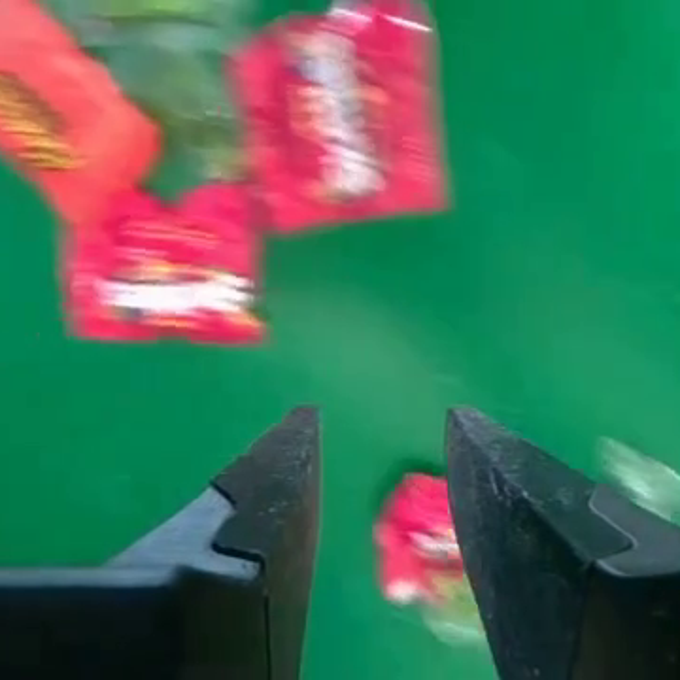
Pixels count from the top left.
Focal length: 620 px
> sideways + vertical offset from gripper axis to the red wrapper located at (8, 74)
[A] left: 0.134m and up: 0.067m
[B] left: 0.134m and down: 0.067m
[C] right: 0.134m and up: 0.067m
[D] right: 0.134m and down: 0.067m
[A]
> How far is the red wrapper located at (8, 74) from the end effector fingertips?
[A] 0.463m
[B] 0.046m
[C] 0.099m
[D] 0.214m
[D]
